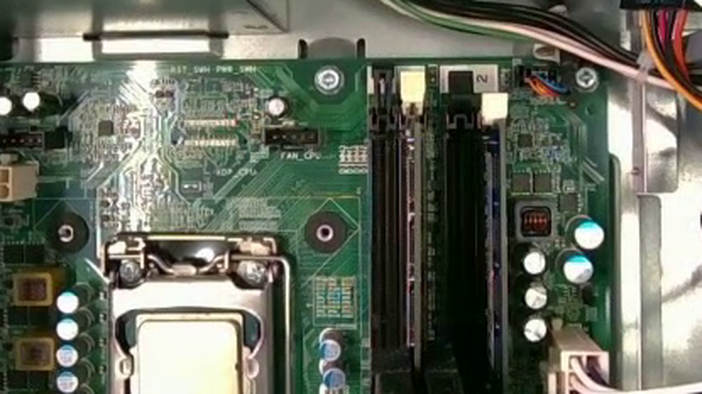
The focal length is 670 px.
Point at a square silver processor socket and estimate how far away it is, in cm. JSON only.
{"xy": [186, 384], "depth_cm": 18.4}
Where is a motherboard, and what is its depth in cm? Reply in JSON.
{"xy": [109, 266], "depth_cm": 18.8}
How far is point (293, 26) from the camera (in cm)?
20.2
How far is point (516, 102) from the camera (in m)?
0.19
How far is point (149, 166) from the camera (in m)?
0.19
